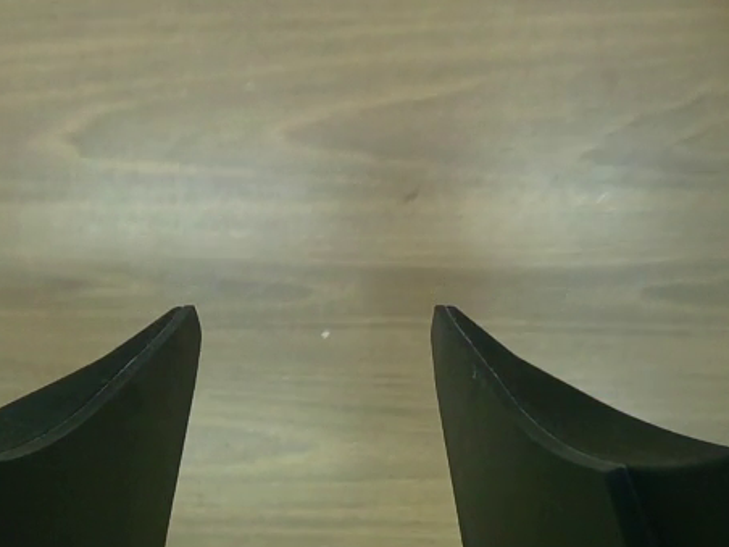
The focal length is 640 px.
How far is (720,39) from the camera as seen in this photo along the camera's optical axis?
0.866 ft

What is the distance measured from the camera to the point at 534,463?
74mm

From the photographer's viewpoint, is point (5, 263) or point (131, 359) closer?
point (131, 359)

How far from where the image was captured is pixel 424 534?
0.30m

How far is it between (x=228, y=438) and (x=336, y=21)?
0.20 m

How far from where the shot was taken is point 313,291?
0.963ft

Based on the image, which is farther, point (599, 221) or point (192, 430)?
point (192, 430)

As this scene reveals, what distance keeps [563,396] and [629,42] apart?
226 mm

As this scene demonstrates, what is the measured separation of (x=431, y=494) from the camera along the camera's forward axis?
0.30 metres

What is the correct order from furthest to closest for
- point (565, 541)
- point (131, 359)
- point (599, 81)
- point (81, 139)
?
point (81, 139) → point (599, 81) → point (131, 359) → point (565, 541)

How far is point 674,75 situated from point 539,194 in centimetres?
7.5

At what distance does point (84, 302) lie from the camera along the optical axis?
30.7cm

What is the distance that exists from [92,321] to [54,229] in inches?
1.94

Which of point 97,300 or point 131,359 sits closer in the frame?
point 131,359

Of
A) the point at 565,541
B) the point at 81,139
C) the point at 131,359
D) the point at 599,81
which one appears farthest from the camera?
the point at 81,139

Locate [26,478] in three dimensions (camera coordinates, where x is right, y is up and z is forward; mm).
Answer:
(-37, -22, 68)

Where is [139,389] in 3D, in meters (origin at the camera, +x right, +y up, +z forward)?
(-0.037, -0.019, 0.105)

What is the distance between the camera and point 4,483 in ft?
0.21

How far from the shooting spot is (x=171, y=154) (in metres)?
0.29

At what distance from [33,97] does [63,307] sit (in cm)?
10.4

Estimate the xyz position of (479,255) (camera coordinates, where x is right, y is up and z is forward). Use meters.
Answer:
(0.051, 0.008, 0.284)

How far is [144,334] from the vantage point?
4.96 inches

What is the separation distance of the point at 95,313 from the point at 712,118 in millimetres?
294
